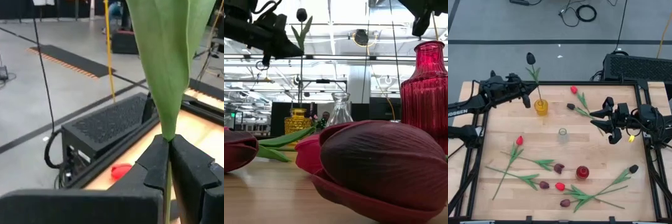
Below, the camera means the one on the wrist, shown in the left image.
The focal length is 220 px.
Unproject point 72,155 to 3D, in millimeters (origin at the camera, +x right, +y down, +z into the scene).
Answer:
(-183, 208, 1067)

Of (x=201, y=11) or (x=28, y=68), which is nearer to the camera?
(x=201, y=11)

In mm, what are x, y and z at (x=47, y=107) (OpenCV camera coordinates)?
(-613, -39, 2225)

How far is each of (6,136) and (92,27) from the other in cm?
420.4

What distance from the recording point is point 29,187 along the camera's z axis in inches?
55.97

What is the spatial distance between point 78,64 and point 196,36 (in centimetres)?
328.6

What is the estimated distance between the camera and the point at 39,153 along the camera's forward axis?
168.6 cm

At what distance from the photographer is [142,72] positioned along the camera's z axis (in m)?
3.278

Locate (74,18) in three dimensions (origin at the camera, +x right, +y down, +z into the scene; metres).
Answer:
(-0.933, -2.376, 5.658)

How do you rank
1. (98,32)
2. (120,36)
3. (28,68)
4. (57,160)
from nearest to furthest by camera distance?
(57,160)
(28,68)
(120,36)
(98,32)

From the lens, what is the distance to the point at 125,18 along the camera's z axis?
13.184ft

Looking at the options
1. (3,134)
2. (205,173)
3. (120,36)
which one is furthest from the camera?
(120,36)

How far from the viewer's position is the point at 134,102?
1.235m

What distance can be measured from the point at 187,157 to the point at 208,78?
362.8 cm

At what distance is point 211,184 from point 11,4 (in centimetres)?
537.1

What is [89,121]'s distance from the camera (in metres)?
1.058

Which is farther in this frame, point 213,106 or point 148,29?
point 213,106

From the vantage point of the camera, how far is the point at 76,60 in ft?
11.122

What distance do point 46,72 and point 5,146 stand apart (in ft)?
4.684

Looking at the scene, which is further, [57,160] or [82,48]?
[82,48]

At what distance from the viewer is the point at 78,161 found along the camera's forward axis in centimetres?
104.2

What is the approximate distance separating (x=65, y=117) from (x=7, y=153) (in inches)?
23.07

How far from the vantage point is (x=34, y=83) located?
264.3 cm
